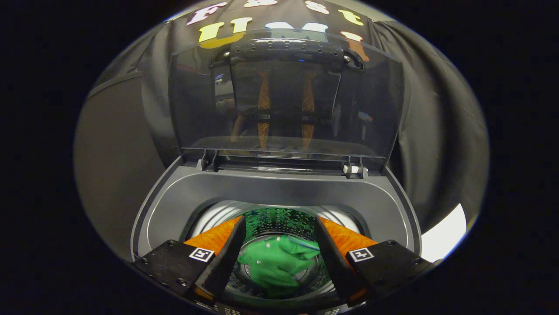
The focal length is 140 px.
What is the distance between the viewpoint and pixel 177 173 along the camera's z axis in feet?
0.674

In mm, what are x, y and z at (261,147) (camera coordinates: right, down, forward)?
(-33, -29, 218)

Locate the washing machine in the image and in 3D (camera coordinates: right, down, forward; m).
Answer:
(270, 192), at (-0.019, 0.056, 0.235)

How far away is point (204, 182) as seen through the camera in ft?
0.708

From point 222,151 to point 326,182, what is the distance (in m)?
0.177

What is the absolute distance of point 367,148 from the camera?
205 mm

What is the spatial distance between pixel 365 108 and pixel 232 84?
19.0 cm

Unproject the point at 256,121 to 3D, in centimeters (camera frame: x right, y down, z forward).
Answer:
(-3.6, -6.8, 19.1)

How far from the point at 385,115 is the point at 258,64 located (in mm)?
200

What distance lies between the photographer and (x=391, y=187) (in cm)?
18.8

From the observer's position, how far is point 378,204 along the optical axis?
0.624 ft

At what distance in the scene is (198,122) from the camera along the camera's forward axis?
0.188 m

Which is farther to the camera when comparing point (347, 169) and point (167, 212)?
point (347, 169)

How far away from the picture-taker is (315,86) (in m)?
0.155

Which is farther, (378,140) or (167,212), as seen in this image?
(378,140)

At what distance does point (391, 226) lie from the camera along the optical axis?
0.479 ft

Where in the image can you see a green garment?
(276, 261)

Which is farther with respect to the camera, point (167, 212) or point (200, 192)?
point (200, 192)

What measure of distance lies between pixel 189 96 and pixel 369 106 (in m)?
0.267
